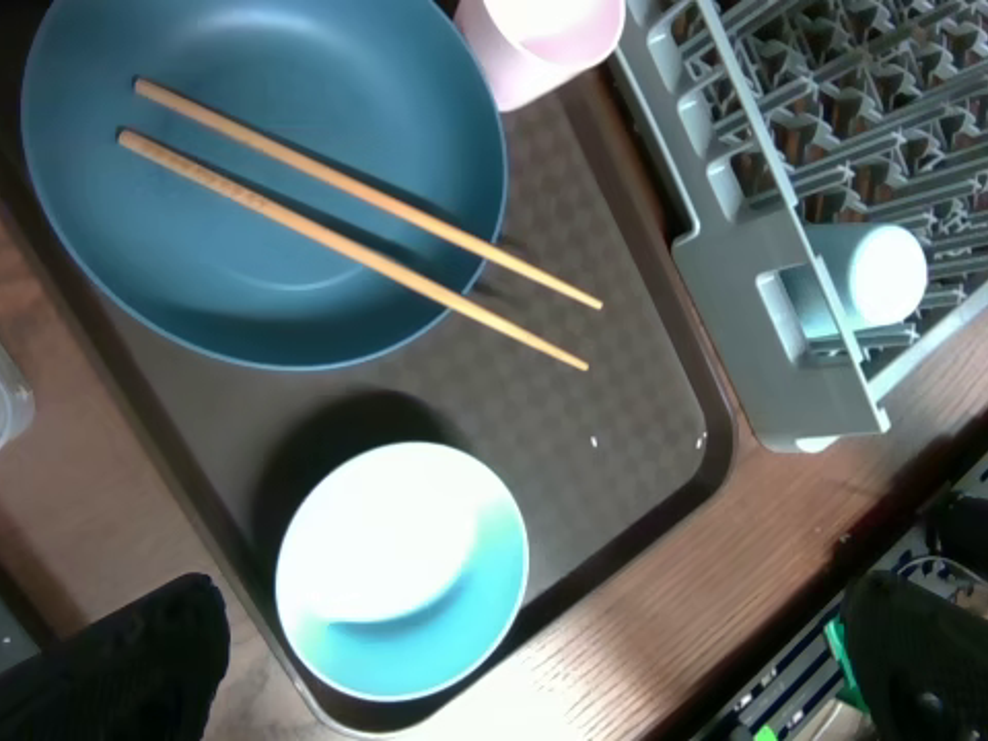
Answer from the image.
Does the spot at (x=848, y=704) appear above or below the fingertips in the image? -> The spot at (x=848, y=704) appears below the fingertips in the image.
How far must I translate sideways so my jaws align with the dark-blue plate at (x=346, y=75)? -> My estimate is 97 mm left.
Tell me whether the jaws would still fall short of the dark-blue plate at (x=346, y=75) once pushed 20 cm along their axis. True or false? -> true
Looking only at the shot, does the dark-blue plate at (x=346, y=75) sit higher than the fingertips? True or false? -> True.
